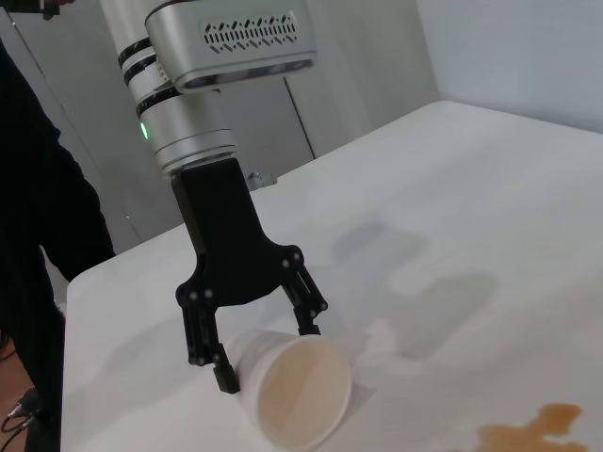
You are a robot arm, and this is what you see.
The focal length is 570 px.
Quick one: the spot at (x=560, y=397) or the spot at (x=565, y=98), which is farther out from the camera?
The spot at (x=565, y=98)

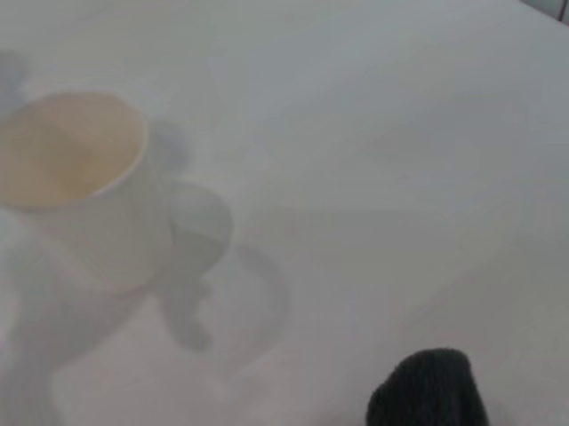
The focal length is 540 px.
Quick one: the spot at (x=45, y=230) or the spot at (x=133, y=35), which is farther out from the camera?
The spot at (x=133, y=35)

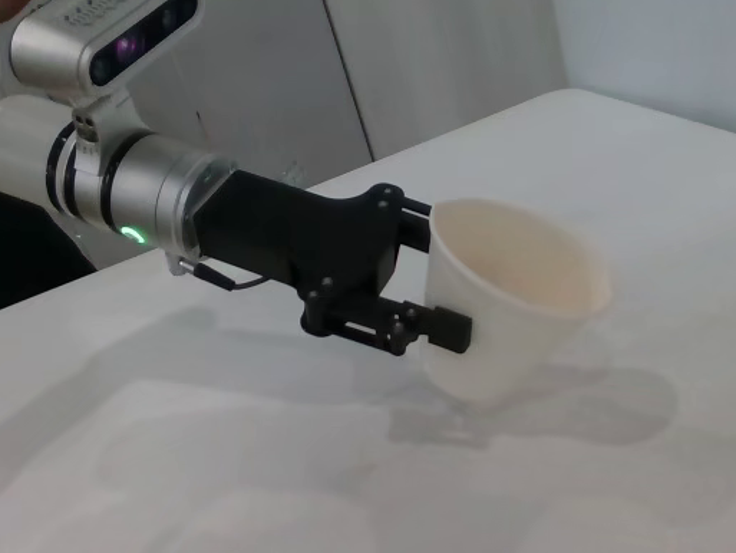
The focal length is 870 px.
Quick one: the spot at (x=722, y=22) or the spot at (x=577, y=282), which is farther out from the camera?
The spot at (x=722, y=22)

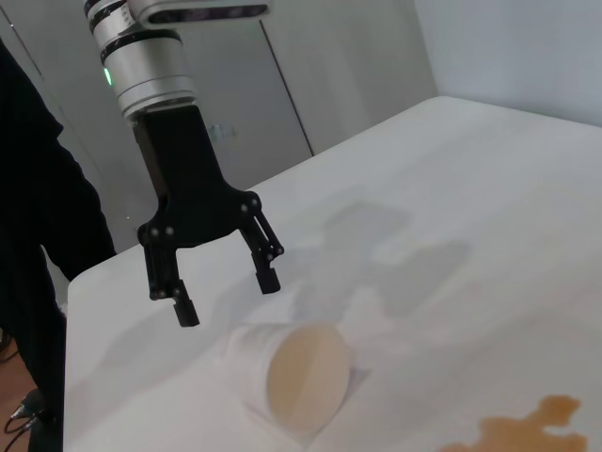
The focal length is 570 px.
Quick one: the spot at (x=325, y=121) or the spot at (x=187, y=190), which is farther out from the camera?
The spot at (x=325, y=121)

